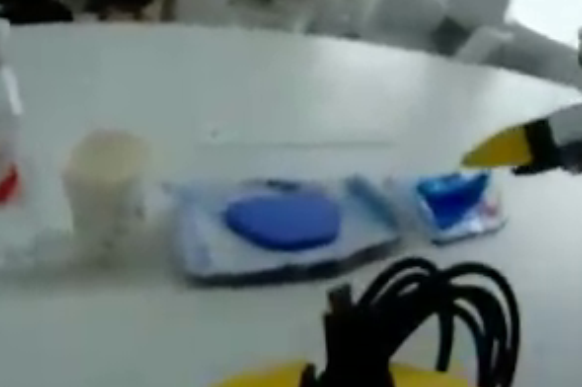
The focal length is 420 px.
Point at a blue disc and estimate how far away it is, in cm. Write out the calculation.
Position in the image: (300, 218)
Endpoints: (225, 221), (340, 221)
Size in the image = 340 - 225 = 115 px
Actual size ≈ 10.3 cm
Depth = focal length · actual size / size in the image = 420 · 10.3 / 115 = 37.6 cm
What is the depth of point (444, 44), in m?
2.452
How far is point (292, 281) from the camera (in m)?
0.317
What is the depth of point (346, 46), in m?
1.079
